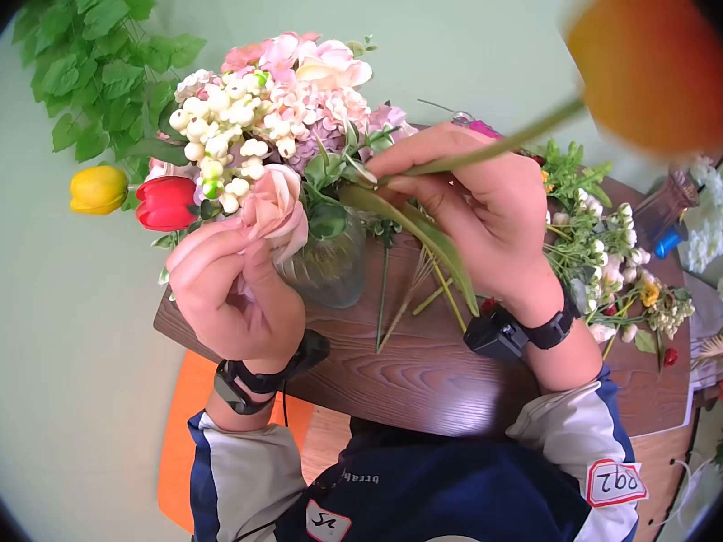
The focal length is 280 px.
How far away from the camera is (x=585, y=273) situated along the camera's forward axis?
0.301 metres

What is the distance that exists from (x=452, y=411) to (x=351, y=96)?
1.228ft

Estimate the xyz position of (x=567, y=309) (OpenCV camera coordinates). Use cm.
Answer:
(15.8, 3.0, 16.8)

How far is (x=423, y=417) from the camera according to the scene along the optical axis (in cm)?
33.1

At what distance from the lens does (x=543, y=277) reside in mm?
151

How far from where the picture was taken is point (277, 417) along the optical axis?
67.3 cm

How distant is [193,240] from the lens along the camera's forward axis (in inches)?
4.86

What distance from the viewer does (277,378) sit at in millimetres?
232

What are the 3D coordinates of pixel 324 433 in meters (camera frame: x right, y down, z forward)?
(-0.145, 0.651, 0.967)

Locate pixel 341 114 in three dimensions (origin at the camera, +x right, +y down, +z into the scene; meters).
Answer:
(-0.012, -0.093, 0.145)

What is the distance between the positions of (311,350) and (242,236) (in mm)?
159

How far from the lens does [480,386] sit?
1.124 feet

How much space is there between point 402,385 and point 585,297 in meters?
0.297

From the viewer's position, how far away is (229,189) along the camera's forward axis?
0.126 meters

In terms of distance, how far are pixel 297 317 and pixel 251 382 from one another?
10.4 centimetres

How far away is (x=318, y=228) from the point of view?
15.8 cm
